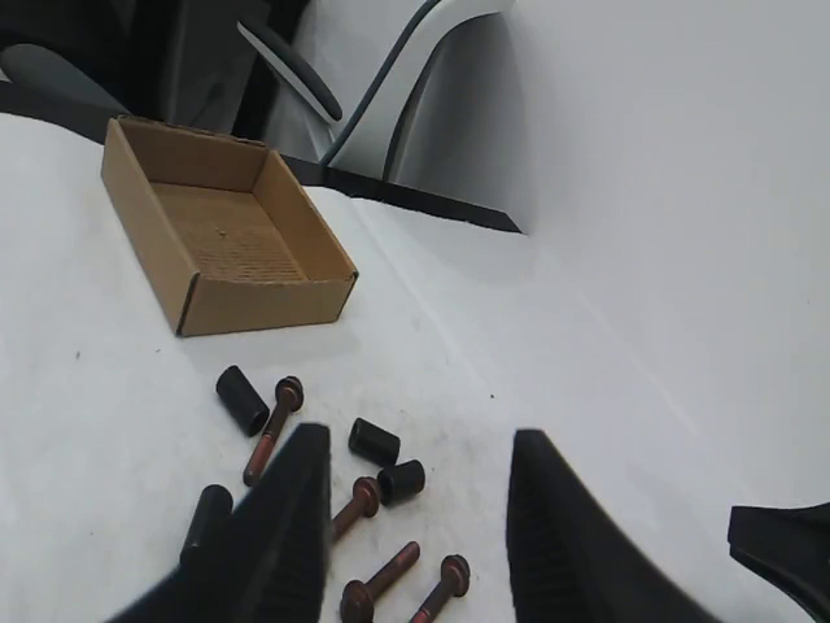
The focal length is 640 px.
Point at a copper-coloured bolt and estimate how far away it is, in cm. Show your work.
Location: (365, 505)
Edge pixels: (343, 535), (375, 480)
Apparent size = √((375 - 343)² + (535 - 480)²) = 64 px
Real size ≈ 3.0 cm
Depth = focal length × real size / apparent size = 640 × 3.0 / 64 = 30.0 cm
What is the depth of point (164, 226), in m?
0.368
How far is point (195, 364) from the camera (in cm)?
35.2
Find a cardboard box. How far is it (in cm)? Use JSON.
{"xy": [237, 252], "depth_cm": 44.3}
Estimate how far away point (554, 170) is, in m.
0.760
